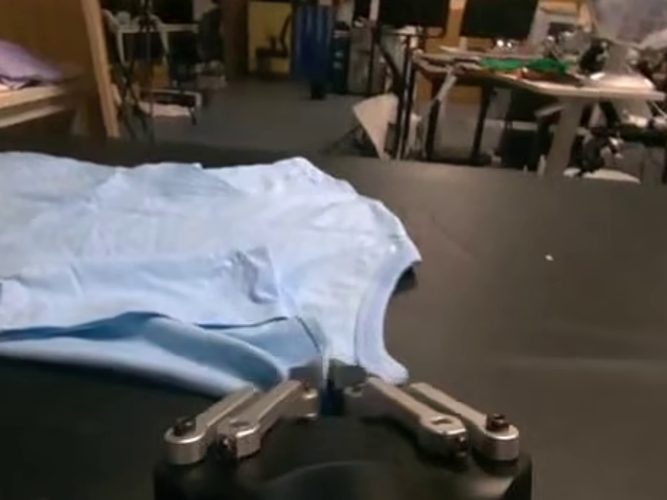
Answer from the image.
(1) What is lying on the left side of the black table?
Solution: It is a light blue shirt.
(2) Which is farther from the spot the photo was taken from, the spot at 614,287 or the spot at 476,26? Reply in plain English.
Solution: For the spot at 614,287 versus the spot at 476,26, the deeper object is the spot at 476,26.
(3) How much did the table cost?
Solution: I can't tell the table's price from the photo.
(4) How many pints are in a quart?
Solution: There are two pints in a quart.
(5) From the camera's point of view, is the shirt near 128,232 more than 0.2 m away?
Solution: yes
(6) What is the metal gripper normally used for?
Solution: Grasping and moving objects
